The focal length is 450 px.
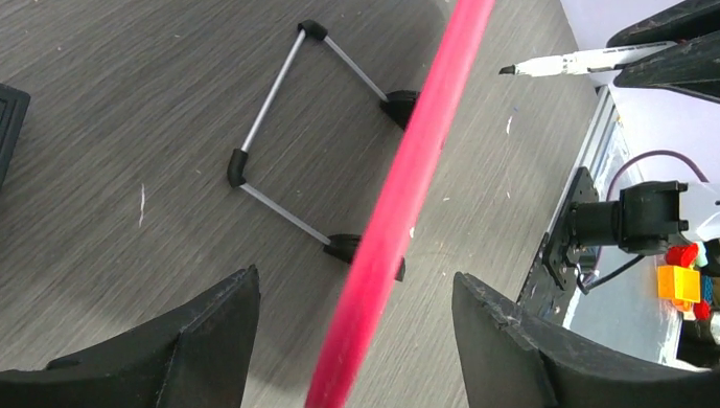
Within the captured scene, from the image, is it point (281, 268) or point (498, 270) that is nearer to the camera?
point (281, 268)

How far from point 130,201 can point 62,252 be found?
0.149ft

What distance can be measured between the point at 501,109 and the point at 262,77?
1.091 feet

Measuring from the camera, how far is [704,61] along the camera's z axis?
19.1 centimetres

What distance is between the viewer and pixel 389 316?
0.40 m

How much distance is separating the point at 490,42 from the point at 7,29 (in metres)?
0.48

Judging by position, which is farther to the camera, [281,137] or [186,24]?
[281,137]

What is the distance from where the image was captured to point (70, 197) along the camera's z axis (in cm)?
24.7

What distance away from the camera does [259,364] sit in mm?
312

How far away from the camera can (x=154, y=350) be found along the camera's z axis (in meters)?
0.08

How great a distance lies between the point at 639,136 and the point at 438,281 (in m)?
0.64

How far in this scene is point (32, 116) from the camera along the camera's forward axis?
240mm

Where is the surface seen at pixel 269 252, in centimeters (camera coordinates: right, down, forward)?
(-6.6, 3.5, 32.7)

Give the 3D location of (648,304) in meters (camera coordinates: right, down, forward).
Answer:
(0.565, 0.197, 0.867)

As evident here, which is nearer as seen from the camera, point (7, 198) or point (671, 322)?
point (7, 198)

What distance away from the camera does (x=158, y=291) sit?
273 mm

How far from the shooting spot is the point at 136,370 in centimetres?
6.8

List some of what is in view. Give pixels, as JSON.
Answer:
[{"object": "wire stand", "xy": [274, 91]}]
